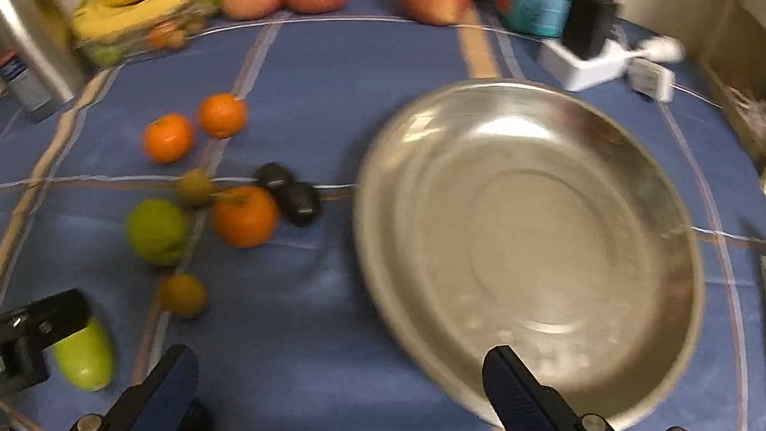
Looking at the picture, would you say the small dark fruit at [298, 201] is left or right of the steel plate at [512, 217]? left
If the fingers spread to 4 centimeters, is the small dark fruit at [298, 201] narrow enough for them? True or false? True.
